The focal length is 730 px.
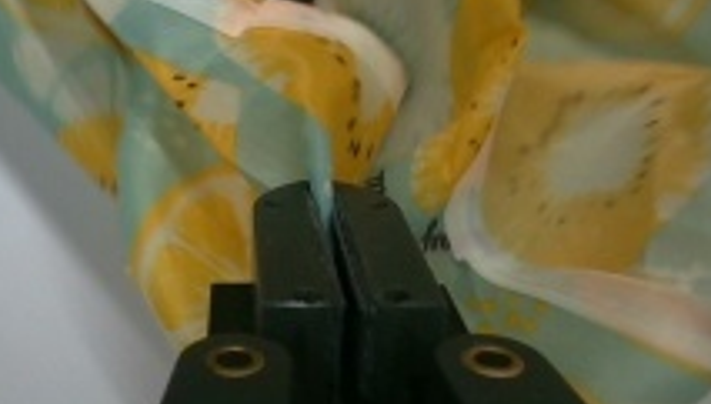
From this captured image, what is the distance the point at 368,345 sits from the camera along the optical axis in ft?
0.26

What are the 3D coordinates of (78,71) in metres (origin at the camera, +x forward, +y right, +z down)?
(0.140, -0.056, -0.026)

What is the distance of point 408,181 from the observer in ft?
0.48

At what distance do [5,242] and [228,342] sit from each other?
11.1 cm

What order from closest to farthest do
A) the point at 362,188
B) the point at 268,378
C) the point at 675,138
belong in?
the point at 268,378 < the point at 362,188 < the point at 675,138

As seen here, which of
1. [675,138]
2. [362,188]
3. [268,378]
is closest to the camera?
[268,378]

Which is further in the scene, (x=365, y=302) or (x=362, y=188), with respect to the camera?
(x=362, y=188)

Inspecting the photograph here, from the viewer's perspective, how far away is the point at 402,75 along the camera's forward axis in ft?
0.48

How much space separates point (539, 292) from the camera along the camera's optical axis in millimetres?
134

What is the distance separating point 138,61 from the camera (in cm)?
13.3

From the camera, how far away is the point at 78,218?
0.17 metres

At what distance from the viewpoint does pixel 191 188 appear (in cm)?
12.3

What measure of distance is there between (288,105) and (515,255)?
0.05 metres

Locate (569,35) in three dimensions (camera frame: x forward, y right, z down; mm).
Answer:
(158, 44, -35)

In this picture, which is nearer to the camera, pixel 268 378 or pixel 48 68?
pixel 268 378

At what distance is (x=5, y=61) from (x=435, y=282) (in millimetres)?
112

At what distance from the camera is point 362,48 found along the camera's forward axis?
13.1cm

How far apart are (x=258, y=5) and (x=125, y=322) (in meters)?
0.08

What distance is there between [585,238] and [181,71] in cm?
7.9

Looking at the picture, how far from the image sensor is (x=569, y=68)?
153 mm

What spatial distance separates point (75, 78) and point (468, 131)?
7.9cm

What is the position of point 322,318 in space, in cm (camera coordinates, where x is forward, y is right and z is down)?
(7.9, -0.4, 1.3)

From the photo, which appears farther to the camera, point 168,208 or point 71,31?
point 71,31
